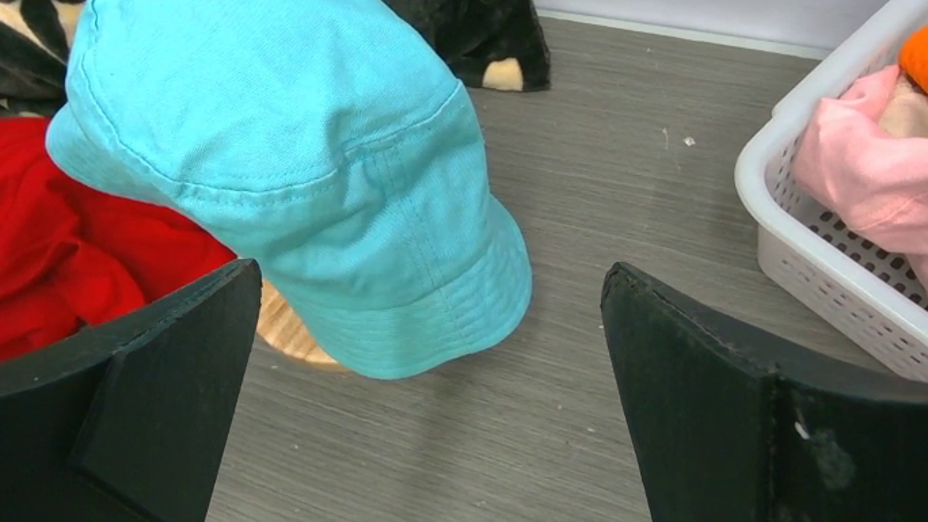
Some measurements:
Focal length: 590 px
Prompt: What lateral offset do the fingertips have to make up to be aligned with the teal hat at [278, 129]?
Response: Left by 52 millimetres.

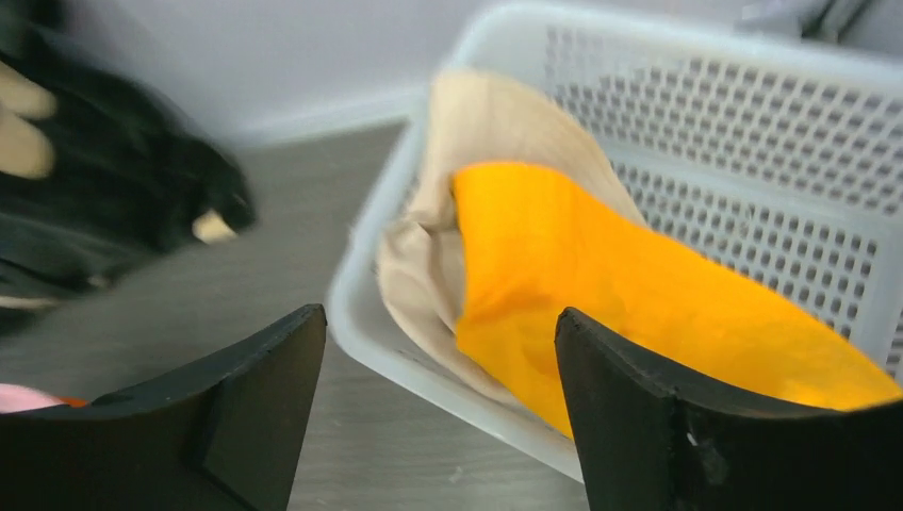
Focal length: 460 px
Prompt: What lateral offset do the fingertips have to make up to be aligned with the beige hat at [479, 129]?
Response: Right by 24 millimetres.

